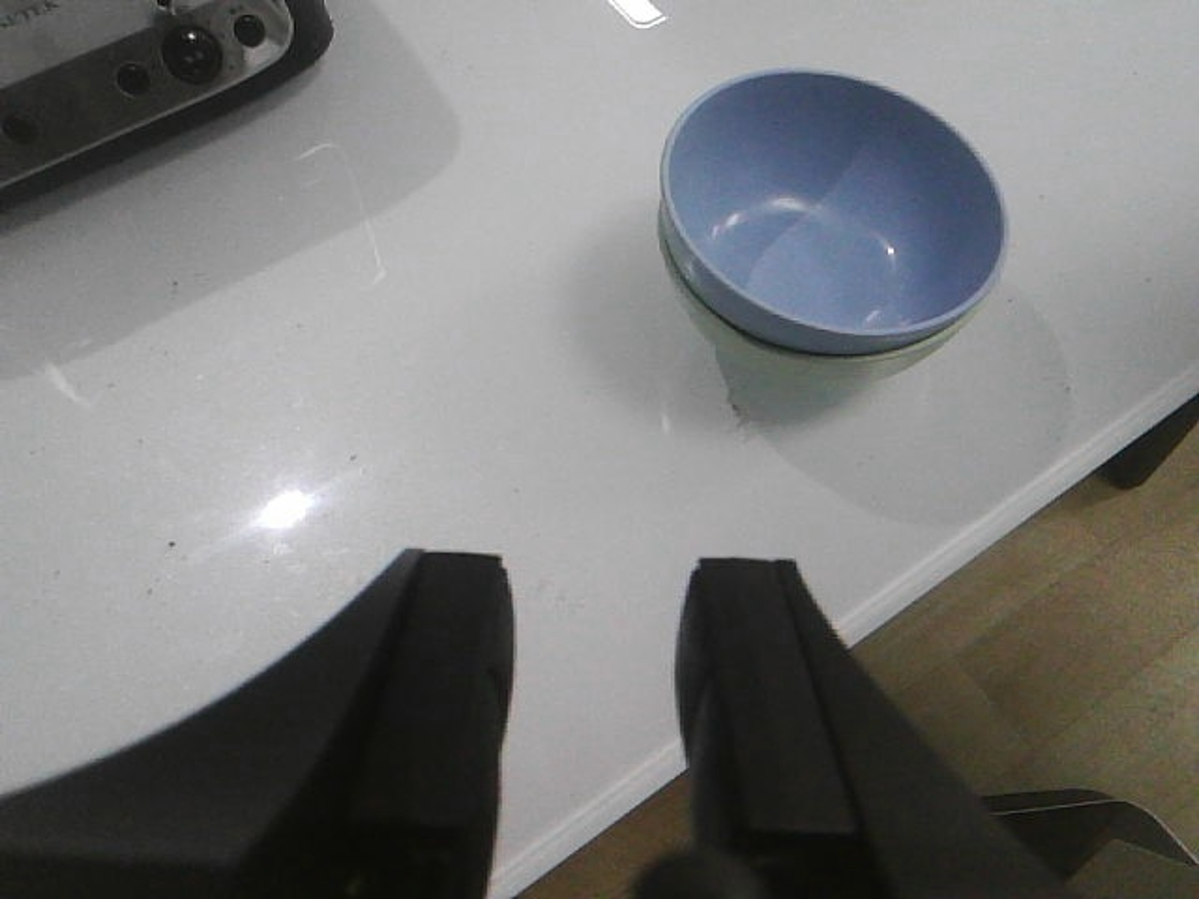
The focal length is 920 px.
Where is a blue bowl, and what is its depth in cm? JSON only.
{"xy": [834, 216], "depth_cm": 40.8}
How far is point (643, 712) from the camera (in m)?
0.330
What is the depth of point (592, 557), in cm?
35.9
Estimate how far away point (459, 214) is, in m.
0.451
